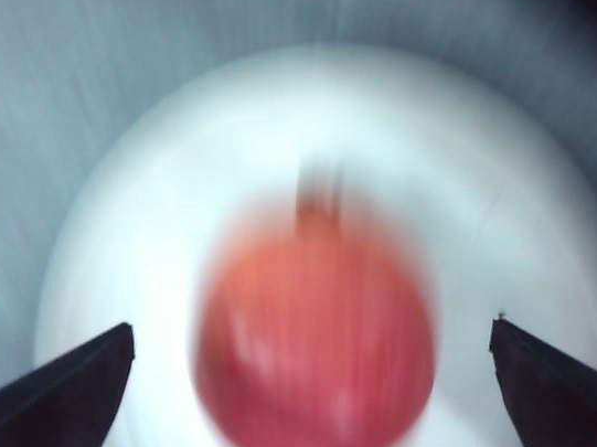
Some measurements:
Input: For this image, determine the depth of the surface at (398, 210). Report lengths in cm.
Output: 20.0 cm or so.
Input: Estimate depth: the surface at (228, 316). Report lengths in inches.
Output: Roughly 6.4 in.
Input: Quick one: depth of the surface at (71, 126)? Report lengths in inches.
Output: Depth: 9.4 in.
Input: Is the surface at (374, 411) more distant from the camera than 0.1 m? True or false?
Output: True
